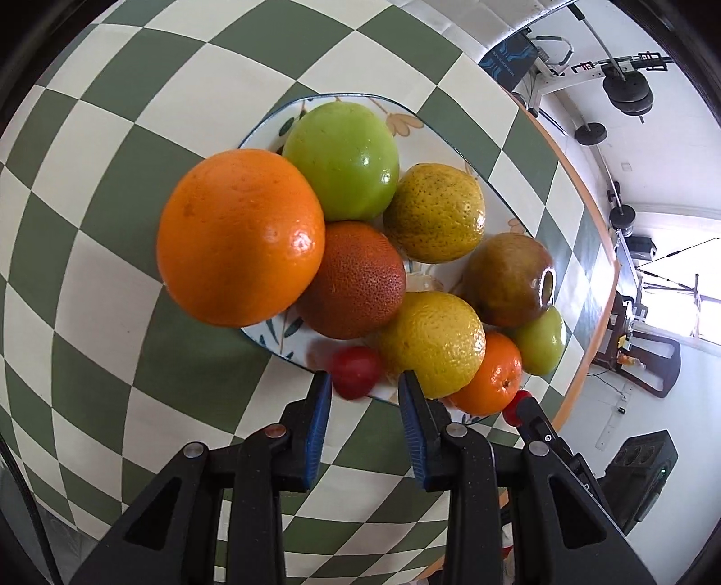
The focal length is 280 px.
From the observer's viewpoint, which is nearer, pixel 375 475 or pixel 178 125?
pixel 178 125

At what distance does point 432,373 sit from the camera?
128 mm

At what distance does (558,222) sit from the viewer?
232 mm

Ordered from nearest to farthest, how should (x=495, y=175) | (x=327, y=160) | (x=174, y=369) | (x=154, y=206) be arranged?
(x=327, y=160)
(x=154, y=206)
(x=174, y=369)
(x=495, y=175)

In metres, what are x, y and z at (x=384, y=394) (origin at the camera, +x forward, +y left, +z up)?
(0.160, -0.013, -0.054)

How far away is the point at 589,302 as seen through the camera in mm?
289

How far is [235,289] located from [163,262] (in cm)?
2.7

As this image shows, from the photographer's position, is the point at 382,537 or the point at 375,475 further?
the point at 382,537

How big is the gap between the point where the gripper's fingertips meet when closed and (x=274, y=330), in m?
0.049

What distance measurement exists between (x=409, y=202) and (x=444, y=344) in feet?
0.224

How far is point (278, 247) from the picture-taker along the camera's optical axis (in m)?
0.073

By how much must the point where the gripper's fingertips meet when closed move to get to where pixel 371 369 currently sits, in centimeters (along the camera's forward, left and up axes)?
(0.1, -0.5, 0.3)

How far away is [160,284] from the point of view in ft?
0.419

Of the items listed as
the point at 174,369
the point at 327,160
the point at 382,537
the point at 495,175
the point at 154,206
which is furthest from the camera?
the point at 382,537

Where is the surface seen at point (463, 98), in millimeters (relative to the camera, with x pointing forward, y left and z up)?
(168, -84, 170)

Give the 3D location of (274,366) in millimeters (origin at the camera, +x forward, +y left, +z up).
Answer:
(161, 54, -38)

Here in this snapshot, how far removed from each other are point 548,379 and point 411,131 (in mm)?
313

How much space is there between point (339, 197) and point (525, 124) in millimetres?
237

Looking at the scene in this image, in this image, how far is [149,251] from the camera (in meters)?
0.122

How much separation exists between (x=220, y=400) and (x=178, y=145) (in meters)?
0.160

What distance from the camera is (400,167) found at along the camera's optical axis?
0.498 ft

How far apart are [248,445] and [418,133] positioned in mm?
173

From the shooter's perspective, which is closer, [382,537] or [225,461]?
[225,461]

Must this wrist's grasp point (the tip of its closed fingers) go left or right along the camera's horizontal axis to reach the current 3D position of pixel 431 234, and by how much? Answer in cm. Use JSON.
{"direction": "right", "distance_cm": 3.2}

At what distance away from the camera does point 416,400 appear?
0.093 metres

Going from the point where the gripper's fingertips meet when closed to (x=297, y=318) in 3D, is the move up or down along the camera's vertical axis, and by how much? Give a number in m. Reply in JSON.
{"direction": "up", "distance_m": 0.027}

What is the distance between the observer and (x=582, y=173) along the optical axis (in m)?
1.349
